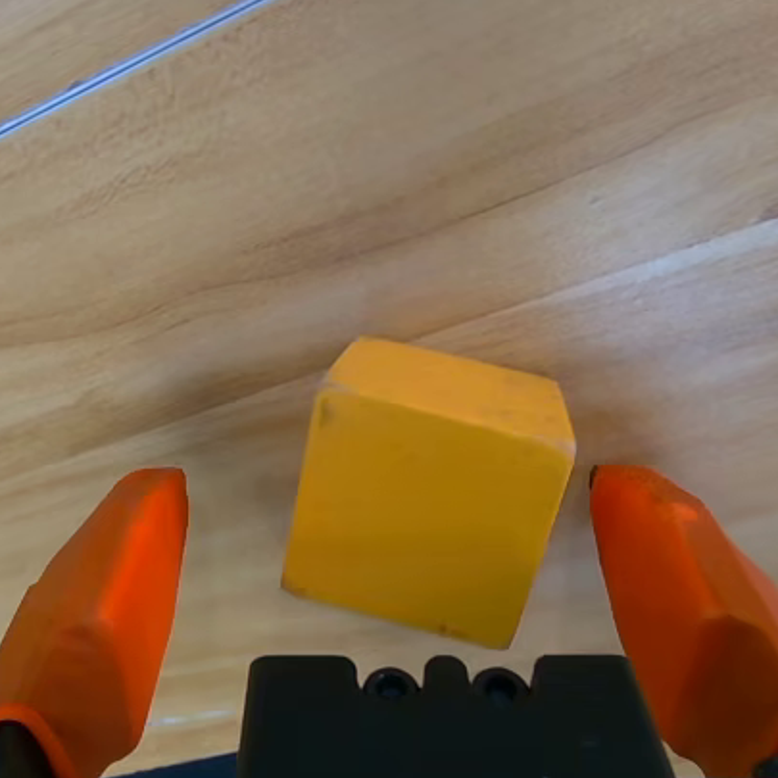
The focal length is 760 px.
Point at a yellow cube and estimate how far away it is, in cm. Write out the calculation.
Position in the image: (438, 458)
Opposite edges: (307, 457), (552, 521)
Size in the image = sqrt((552 - 307)^2 + (521 - 457)^2) = 253 px
True size: about 3.9 cm
Distance = focal length * true size / size in the image = 760 * 3.9 / 253 = 11.7 cm
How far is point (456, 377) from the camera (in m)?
0.128
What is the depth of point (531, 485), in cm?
11.3
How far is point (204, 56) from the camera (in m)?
0.135
